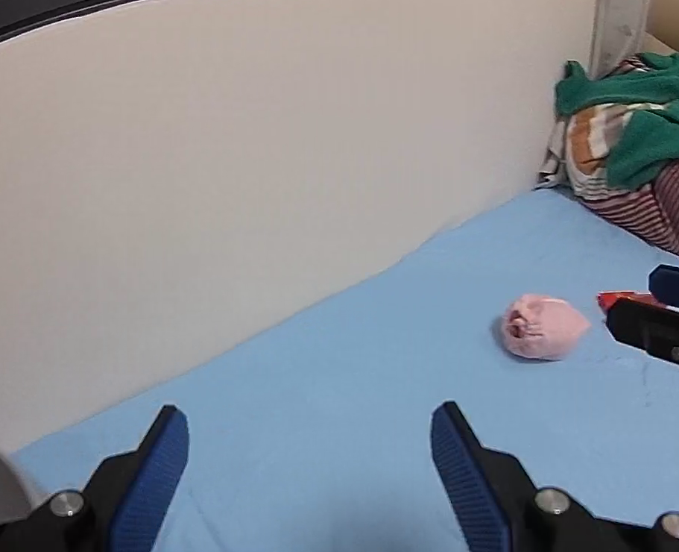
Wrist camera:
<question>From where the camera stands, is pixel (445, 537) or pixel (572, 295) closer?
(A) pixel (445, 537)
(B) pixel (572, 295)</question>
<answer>(A)</answer>
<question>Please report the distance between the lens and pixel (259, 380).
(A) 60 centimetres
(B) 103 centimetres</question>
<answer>(A)</answer>
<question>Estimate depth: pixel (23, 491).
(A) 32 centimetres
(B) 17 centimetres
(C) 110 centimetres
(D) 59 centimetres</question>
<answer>(B)</answer>
